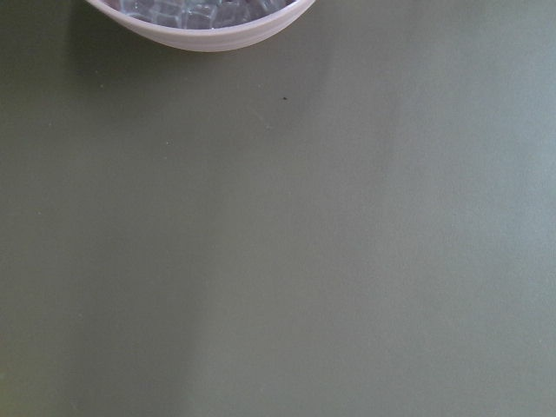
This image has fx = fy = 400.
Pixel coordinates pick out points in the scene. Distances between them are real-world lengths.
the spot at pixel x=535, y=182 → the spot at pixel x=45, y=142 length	39.7 cm
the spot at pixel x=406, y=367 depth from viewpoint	32.3 cm
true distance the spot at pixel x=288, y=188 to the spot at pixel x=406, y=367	17.2 cm
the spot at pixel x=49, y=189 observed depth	31.4 cm
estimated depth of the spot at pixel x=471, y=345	32.6 cm
